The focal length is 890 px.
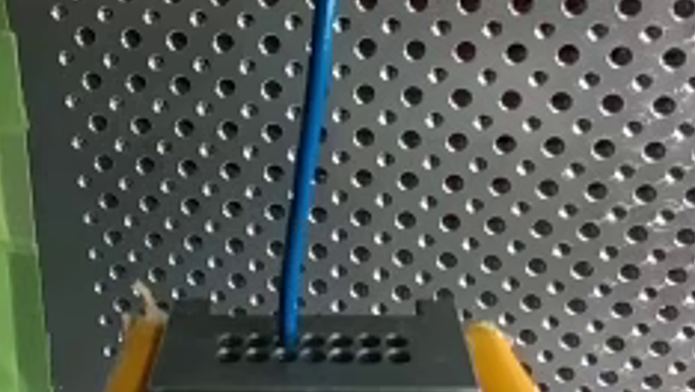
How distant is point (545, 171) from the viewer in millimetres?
389

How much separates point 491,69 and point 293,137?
0.090 meters

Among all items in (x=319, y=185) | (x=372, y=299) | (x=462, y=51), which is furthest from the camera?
(x=372, y=299)

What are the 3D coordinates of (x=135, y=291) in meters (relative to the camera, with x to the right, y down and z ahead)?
(-0.106, 0.048, 0.442)

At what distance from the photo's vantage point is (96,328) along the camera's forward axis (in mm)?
455

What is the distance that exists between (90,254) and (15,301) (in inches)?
2.14

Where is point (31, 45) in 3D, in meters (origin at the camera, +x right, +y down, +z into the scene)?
(-0.137, -0.065, 0.385)

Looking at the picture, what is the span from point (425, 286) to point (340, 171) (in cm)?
7.2

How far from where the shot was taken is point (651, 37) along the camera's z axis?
361 millimetres

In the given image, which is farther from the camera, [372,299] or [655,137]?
[372,299]

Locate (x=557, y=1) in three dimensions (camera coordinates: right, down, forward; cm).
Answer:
(8.1, -7.5, 35.5)

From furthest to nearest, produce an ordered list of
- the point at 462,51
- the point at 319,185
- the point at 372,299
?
the point at 372,299 → the point at 319,185 → the point at 462,51

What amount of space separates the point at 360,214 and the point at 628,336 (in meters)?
0.138

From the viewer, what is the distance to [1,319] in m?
0.459

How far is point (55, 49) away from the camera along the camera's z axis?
0.384m

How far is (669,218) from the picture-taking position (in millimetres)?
397

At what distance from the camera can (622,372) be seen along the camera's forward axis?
43.6 centimetres

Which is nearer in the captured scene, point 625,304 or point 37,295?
point 625,304

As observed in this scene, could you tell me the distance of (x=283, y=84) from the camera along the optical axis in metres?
0.382

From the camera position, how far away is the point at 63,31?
1.245ft

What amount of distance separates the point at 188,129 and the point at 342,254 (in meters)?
0.092

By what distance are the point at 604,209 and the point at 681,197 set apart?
0.031 meters

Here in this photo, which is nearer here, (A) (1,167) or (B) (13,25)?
(B) (13,25)
